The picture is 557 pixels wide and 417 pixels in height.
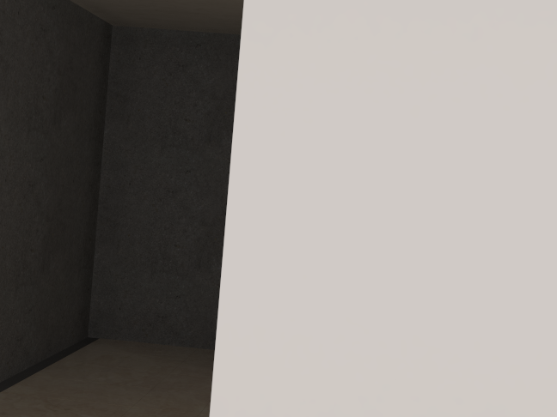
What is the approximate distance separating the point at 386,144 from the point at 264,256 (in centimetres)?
47

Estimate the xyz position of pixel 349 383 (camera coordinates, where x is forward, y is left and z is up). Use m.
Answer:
(2.16, -0.20, -0.49)

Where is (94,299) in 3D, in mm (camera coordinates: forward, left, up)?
(6213, 1471, -732)

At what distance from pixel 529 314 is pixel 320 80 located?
0.88 meters

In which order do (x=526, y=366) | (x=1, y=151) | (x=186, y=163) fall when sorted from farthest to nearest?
(x=186, y=163), (x=1, y=151), (x=526, y=366)

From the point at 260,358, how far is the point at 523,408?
75 cm

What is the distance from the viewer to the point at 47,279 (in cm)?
537

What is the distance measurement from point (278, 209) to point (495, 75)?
28.0 inches

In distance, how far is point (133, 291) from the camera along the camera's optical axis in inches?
243

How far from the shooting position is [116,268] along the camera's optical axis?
618 centimetres

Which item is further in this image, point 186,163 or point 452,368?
point 186,163

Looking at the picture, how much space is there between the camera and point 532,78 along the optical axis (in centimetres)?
206

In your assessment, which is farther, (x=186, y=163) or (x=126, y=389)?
(x=186, y=163)

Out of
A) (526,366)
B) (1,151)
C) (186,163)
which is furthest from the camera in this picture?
(186,163)

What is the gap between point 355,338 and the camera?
215cm

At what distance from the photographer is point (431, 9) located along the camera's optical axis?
2093mm

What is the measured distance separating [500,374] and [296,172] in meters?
0.80

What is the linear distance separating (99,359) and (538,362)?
404cm

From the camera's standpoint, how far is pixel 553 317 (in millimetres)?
2073

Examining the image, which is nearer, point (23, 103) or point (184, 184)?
point (23, 103)

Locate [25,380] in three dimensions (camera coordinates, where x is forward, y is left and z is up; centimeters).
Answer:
(490, 158, -108)

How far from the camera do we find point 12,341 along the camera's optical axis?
16.2 ft

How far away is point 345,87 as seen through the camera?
6.99ft
